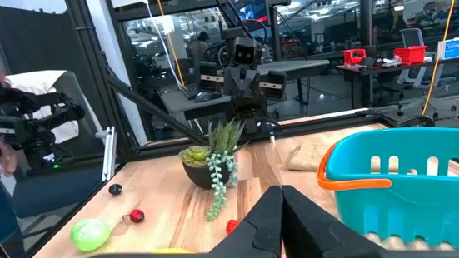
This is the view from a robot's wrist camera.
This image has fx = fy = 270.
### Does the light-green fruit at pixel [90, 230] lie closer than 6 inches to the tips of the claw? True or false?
false

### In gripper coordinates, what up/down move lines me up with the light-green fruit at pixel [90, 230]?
7.4 inches down

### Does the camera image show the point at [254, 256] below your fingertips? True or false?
true

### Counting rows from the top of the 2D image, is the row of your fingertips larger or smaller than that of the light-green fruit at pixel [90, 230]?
smaller

